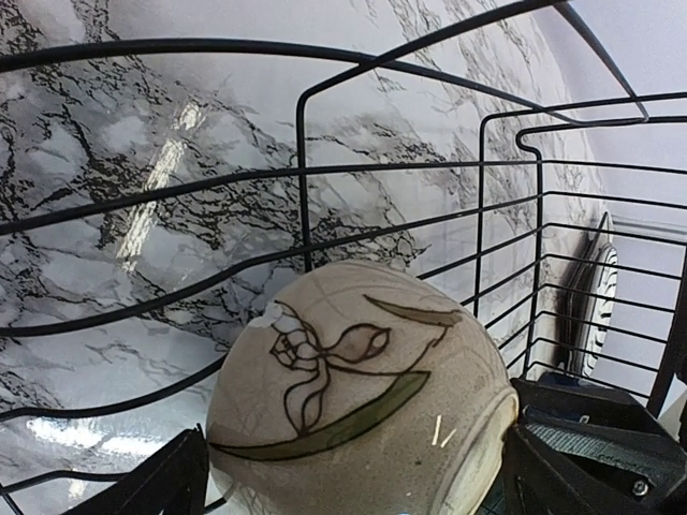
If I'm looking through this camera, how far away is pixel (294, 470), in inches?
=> 3.2 inches
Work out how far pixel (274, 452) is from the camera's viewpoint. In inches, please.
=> 3.3 inches
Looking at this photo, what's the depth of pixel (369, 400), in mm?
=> 85 millimetres
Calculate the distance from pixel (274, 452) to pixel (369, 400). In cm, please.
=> 2.8 centimetres
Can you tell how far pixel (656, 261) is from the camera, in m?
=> 0.564 metres
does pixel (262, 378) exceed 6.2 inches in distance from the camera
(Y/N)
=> N
